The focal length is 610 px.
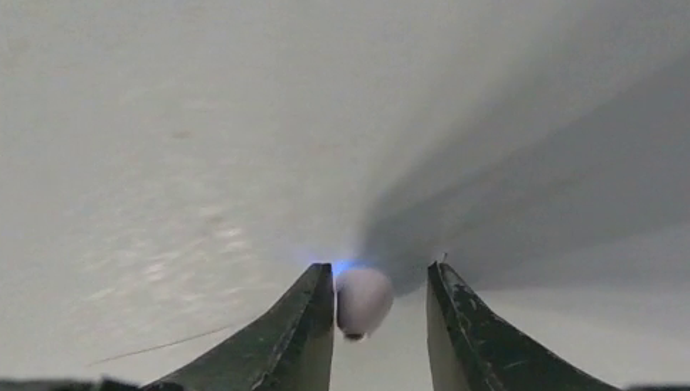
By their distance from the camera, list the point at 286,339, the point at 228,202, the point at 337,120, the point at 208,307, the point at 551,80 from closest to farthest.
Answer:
the point at 286,339
the point at 551,80
the point at 337,120
the point at 228,202
the point at 208,307

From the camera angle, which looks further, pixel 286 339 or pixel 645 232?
pixel 645 232

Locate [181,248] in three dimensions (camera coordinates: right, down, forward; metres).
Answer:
(-0.046, 0.015, 0.177)

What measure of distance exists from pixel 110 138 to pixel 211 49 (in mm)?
44

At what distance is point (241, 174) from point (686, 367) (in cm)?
11.7

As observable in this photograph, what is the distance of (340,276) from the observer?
160mm

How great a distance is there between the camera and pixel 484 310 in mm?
107

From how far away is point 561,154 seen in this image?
0.12m

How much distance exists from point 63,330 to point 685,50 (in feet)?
0.68

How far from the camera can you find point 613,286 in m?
0.13

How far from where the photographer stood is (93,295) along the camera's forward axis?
0.20 metres

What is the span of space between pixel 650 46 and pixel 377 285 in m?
0.08

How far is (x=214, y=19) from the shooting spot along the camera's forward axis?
0.14m

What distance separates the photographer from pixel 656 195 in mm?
121

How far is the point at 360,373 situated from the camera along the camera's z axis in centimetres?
17.5

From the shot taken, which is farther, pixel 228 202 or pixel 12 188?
pixel 12 188

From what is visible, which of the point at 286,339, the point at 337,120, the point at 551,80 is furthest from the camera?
the point at 337,120

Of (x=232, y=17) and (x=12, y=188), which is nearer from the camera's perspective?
(x=232, y=17)

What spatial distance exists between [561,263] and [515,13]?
57 mm

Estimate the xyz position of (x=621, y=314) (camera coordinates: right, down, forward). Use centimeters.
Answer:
(6.3, 2.7, 13.6)

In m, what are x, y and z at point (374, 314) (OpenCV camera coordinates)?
(0.008, 0.031, 0.156)

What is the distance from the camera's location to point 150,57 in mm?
151
